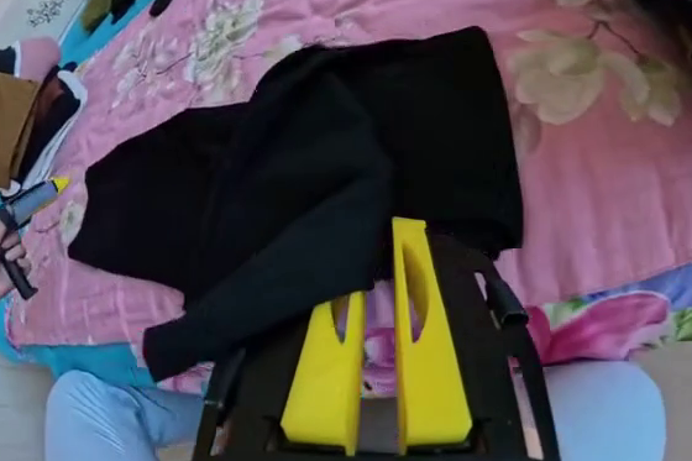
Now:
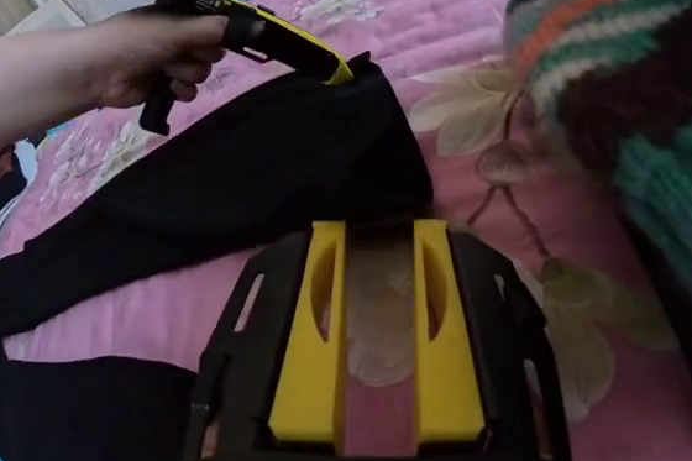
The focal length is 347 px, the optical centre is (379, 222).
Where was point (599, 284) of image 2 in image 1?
[667, 71]
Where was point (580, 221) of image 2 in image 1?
[651, 42]
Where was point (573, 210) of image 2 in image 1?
[646, 37]
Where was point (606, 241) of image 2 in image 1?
[666, 52]
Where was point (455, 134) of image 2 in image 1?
out of view
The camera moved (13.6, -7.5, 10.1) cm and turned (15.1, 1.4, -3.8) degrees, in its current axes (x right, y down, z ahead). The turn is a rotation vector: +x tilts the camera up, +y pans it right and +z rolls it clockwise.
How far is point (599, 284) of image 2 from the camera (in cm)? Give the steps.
Same point in image 1: (667, 71)
Lens distortion: too large to triangulate
Depth ≈ 13.3 cm
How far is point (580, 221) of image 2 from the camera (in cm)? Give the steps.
Same point in image 1: (651, 42)
Lens distortion: too large to triangulate
Depth ≈ 15.3 cm
